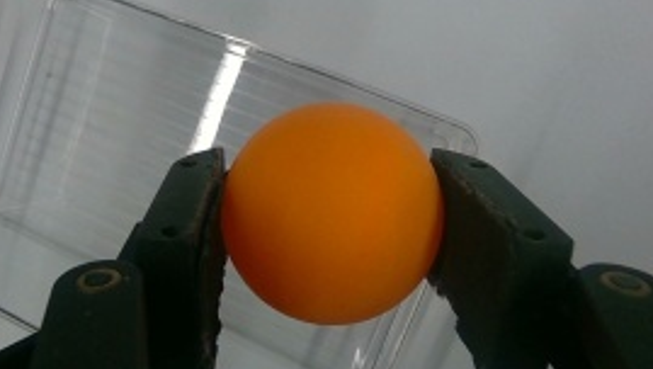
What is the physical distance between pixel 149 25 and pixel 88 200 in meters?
0.12

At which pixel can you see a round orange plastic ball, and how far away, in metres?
(331, 214), 0.075 metres

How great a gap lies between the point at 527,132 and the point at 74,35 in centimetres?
26.9

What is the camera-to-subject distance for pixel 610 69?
266mm

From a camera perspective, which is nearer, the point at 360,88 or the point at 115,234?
the point at 360,88

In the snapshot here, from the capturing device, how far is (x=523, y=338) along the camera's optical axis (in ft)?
0.24

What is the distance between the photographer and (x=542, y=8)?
0.27 m

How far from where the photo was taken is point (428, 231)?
8.3cm

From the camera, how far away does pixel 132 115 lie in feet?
1.02

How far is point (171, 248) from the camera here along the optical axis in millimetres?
66

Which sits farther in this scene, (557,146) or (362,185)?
(557,146)

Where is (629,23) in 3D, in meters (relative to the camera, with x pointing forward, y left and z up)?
(0.262, -0.146, 0.078)

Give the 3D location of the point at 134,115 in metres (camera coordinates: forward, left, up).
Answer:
(0.309, 0.117, 0.042)

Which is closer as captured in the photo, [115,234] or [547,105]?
[547,105]

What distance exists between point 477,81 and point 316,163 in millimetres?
220

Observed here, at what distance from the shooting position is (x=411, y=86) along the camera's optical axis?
0.924 ft

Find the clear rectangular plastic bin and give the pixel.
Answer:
[69,110]

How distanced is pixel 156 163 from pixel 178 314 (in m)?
0.26

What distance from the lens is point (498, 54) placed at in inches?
10.76
